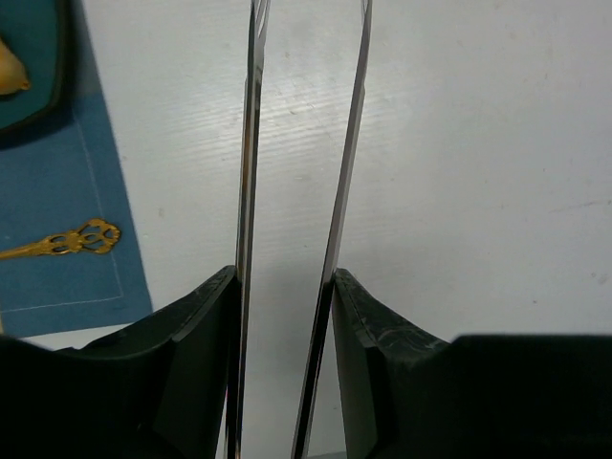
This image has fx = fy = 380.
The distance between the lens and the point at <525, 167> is 10 in.
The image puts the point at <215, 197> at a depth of 10 in.
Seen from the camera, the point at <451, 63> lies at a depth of 10 in.
